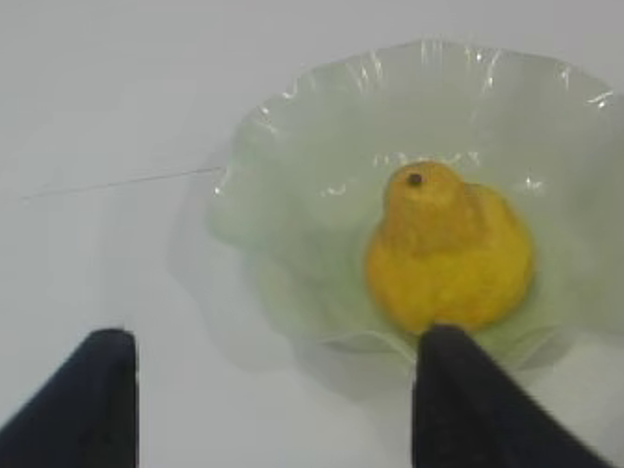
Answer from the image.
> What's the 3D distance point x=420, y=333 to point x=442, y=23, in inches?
10.8
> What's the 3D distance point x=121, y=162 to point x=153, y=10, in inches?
6.5
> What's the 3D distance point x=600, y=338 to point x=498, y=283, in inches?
2.6
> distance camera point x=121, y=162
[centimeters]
53.1
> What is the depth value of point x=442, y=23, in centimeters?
60.9
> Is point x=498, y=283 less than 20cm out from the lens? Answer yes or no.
no
